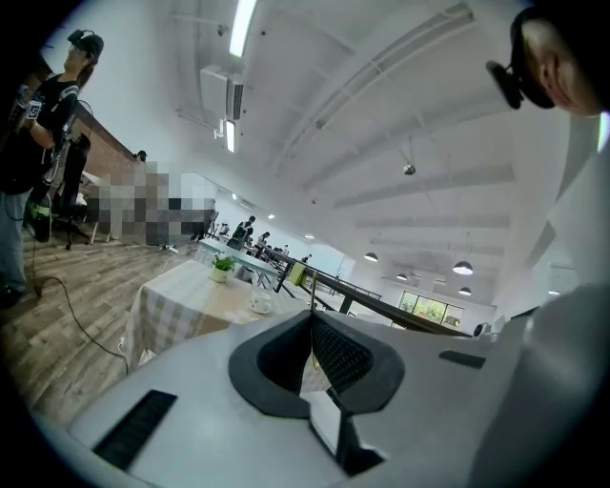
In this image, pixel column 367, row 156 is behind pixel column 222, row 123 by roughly 0.67 metres.
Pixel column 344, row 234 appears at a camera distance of 5.83 metres.
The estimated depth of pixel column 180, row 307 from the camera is 0.39 metres.
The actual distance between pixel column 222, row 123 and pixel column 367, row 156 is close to 3.04 metres.
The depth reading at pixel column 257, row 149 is 3.57 metres.
